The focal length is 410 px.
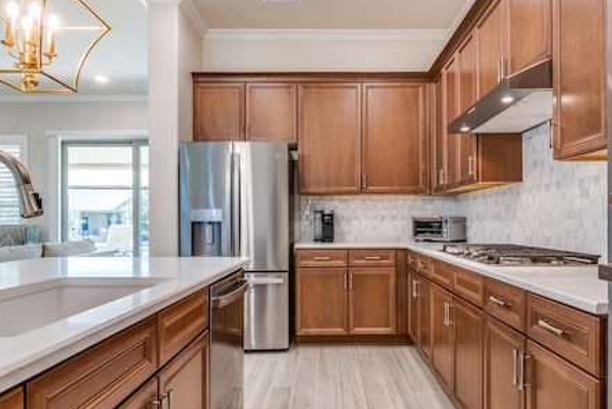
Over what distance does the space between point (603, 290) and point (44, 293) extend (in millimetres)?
1836

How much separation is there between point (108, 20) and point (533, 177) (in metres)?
3.92

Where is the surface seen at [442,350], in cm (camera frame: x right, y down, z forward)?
(86, 91, 247)

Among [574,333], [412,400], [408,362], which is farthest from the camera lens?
[408,362]

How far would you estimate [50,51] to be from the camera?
8.19 feet

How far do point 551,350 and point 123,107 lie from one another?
6.45 m

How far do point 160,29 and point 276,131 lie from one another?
1236 mm

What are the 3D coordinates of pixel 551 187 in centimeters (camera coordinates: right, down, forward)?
(150, -10, 241)

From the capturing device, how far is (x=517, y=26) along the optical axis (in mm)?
2121

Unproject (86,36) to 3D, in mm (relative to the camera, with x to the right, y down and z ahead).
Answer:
(-2223, -1701, 4436)

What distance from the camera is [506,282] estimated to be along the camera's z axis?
1568 mm

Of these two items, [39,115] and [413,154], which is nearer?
[413,154]

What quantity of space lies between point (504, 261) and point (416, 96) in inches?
94.2

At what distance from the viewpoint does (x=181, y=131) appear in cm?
359

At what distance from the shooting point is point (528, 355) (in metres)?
1.39

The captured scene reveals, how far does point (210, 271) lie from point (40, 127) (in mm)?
5941

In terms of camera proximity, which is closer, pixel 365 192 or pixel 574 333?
pixel 574 333

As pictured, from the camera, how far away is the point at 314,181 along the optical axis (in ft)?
12.7

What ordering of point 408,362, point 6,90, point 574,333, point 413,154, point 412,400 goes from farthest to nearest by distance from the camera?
point 6,90 > point 413,154 > point 408,362 > point 412,400 > point 574,333

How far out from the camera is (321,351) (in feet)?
11.2

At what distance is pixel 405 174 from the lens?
3865 millimetres

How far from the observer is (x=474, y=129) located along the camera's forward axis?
2.62m
